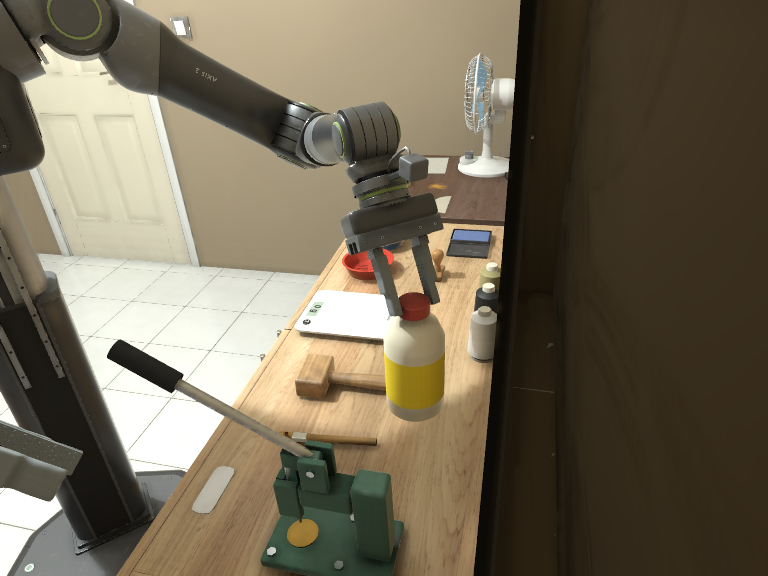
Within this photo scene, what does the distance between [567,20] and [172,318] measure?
2.10 m

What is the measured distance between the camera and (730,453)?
40.9 cm

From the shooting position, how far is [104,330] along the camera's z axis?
2589 mm

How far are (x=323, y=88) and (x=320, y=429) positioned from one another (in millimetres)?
1814

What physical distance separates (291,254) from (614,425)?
2233mm

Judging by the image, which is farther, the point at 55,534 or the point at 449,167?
the point at 449,167

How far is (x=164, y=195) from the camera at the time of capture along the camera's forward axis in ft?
9.53

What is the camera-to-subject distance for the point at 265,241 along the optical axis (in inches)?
114.01

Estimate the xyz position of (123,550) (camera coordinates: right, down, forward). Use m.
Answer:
(-0.610, 0.614, 1.314)

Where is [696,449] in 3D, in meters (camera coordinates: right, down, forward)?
(0.269, 0.139, 0.483)

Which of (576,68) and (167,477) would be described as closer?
(167,477)

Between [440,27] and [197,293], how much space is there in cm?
169.0

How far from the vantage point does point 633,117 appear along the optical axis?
3.005 feet

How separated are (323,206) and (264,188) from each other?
12.05 inches

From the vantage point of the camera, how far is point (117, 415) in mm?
2092

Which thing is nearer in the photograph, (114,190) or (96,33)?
(96,33)

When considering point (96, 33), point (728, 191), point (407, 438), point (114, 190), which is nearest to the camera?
point (728, 191)

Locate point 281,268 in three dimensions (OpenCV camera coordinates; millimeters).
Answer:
(-541, -103, 2960)

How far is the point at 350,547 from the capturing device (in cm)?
76.5

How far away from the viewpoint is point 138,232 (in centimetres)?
307.2

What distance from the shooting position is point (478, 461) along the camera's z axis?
90.1 centimetres

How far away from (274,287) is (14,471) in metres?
2.50

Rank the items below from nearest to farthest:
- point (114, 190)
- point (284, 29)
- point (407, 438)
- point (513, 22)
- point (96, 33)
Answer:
point (96, 33) < point (407, 438) < point (513, 22) < point (284, 29) < point (114, 190)
